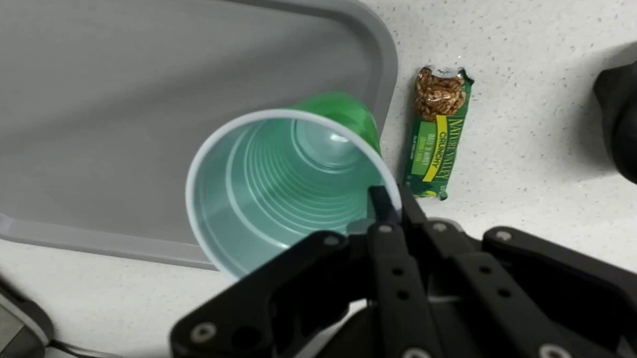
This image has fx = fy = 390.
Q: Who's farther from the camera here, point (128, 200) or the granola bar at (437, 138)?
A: point (128, 200)
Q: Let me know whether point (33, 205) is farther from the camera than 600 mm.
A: no
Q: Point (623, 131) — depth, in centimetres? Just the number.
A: 27.1
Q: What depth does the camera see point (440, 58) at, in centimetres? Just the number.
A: 30.4
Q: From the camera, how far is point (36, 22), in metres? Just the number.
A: 0.301
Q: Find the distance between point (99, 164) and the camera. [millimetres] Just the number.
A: 377
